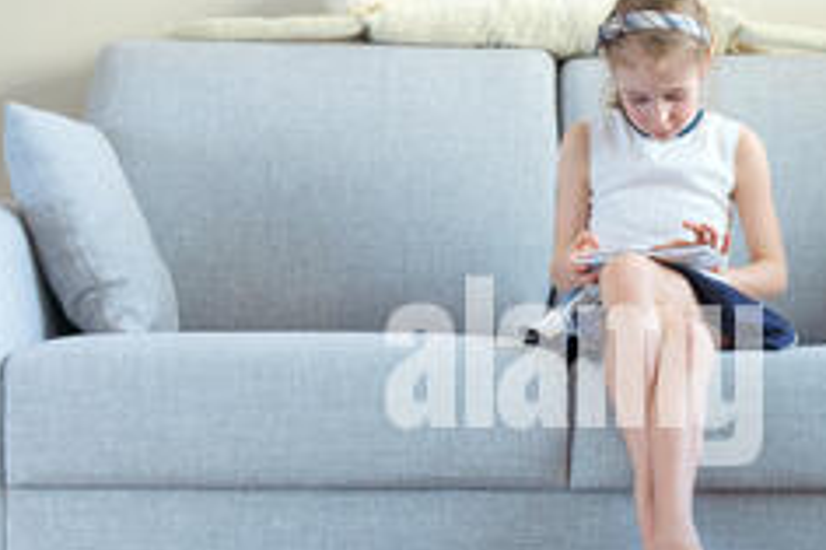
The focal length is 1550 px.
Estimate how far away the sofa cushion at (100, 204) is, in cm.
226.6
